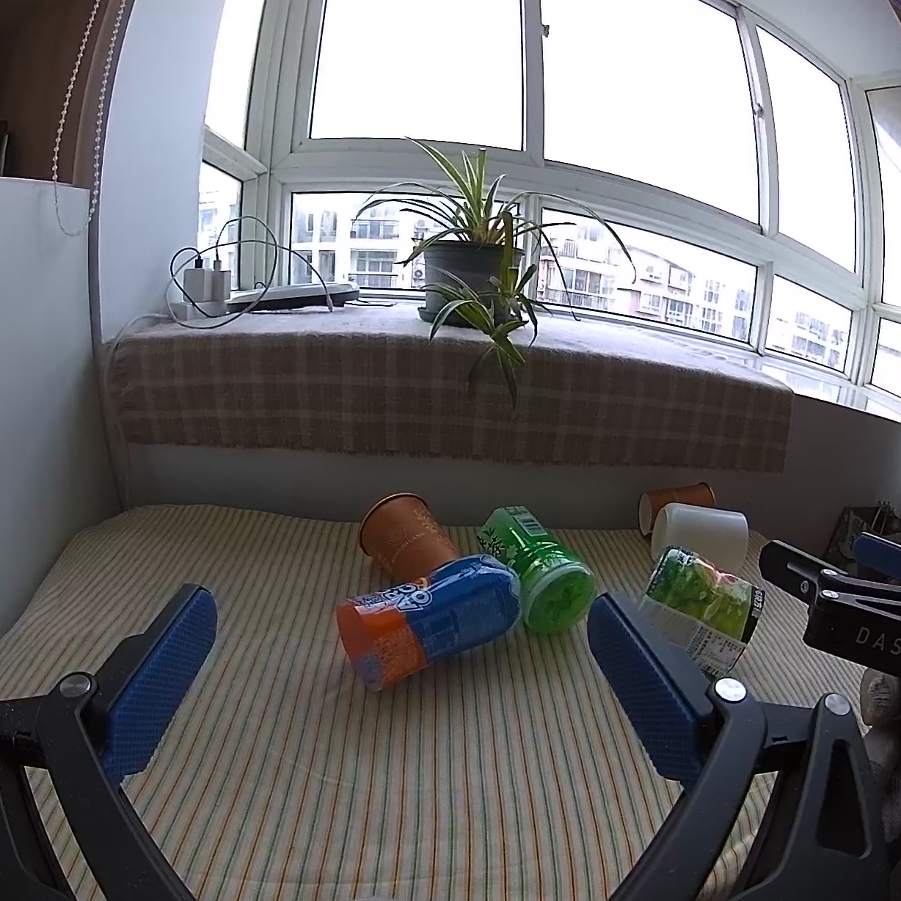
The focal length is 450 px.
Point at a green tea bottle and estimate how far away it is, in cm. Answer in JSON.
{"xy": [557, 584], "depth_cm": 31.5}
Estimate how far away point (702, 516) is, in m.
0.383
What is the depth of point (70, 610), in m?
0.303
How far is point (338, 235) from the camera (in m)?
1.124
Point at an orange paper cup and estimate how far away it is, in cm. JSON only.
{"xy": [402, 534], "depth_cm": 36.4}
